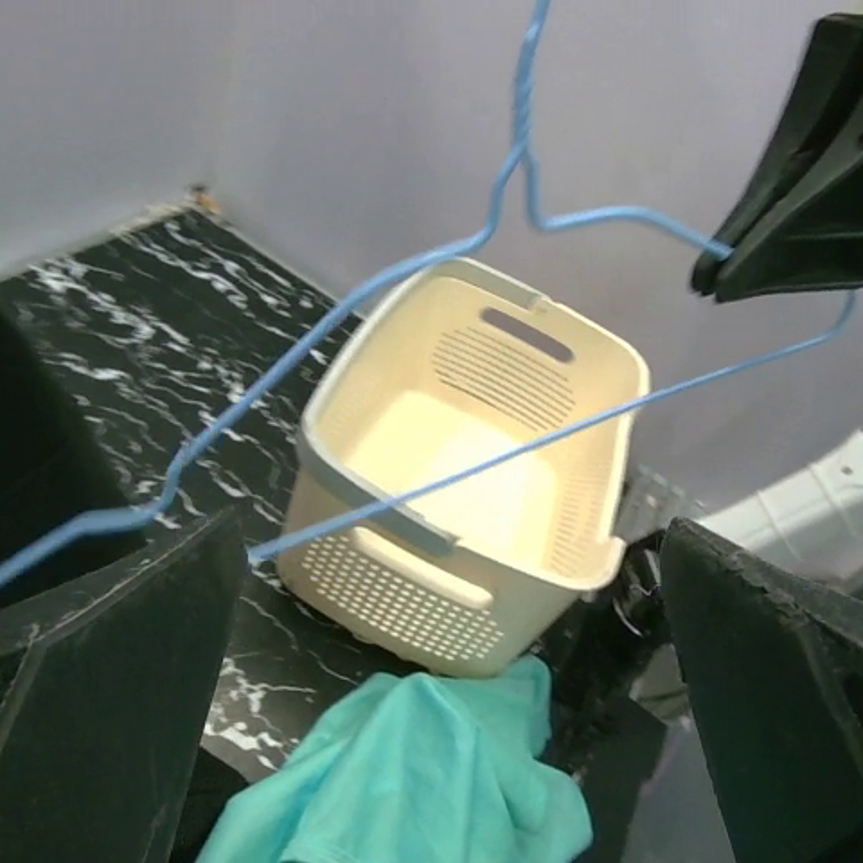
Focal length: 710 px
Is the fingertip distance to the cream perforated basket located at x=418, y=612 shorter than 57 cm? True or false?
true
